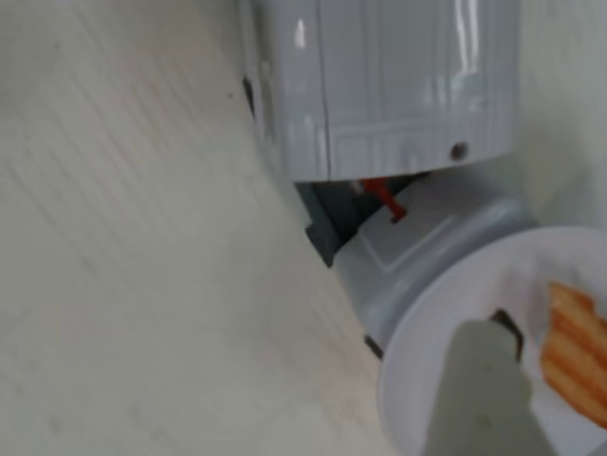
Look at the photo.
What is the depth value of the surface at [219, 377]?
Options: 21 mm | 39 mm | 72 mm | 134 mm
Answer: 134 mm
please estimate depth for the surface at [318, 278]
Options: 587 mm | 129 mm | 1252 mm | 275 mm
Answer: 129 mm
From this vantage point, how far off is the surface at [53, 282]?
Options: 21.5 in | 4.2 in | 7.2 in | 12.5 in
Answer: 4.2 in
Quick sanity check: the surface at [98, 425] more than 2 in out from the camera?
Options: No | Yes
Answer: Yes
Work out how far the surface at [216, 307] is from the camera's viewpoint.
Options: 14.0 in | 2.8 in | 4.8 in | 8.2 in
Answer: 4.8 in
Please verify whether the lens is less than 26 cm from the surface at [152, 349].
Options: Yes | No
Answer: Yes
